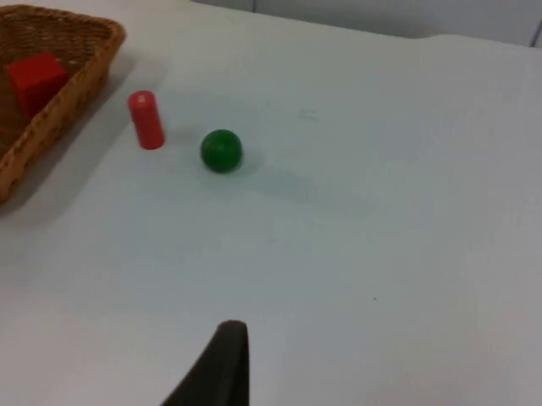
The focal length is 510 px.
The camera sees the spot at pixel 257,290 at a depth of 46.0 cm.
The distance separating the spot at pixel 185,387 and the spot at pixel 493,255 is roughly 45.1 cm.
Checking the spot at pixel 185,387 against the spot at pixel 318,119, the one with less depth is the spot at pixel 185,387.
The camera is separated from the spot at pixel 195,214 by 52.1 cm.
In this image, the depth of the spot at pixel 493,255 is roughly 47.9 cm.
Looking at the spot at pixel 65,389 and the spot at pixel 373,240, the camera sits closer to the spot at pixel 65,389.
